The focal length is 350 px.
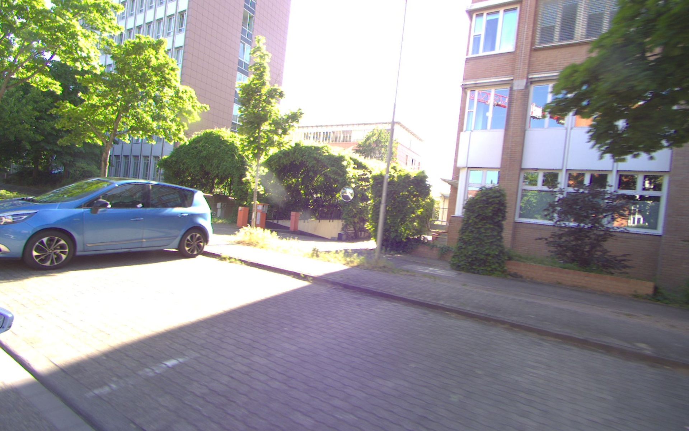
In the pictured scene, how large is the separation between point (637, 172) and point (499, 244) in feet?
24.1

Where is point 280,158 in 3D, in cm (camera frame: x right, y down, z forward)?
(-403, -392, 2162)

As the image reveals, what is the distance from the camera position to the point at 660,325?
5827mm

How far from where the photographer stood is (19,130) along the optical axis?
80.6ft

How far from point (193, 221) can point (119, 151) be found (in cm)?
3804

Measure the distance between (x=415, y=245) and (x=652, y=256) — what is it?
8.29 metres

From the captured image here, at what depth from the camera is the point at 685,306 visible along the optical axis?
9.09m

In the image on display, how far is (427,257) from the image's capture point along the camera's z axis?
13.7 metres

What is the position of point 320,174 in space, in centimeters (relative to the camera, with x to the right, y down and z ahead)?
(-158, -307, 2211)

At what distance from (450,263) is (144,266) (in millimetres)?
9706

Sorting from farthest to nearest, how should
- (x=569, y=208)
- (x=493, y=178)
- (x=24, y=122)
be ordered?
1. (x=24, y=122)
2. (x=493, y=178)
3. (x=569, y=208)

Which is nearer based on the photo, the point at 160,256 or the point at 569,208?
the point at 160,256

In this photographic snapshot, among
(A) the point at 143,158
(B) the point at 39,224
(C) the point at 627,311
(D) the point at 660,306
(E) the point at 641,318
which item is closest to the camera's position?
(B) the point at 39,224

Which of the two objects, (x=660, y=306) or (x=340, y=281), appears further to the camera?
(x=660, y=306)

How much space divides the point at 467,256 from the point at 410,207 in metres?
3.96

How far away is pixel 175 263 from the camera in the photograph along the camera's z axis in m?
7.62

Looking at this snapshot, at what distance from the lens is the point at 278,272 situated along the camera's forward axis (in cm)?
748

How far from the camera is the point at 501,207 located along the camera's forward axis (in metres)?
10.3

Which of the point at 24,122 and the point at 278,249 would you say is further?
the point at 24,122

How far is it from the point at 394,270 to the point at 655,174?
442 inches

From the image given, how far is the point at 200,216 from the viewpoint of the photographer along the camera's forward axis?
827cm

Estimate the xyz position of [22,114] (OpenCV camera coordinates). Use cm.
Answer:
(-2530, -832, 2766)

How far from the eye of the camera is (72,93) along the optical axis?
100 feet
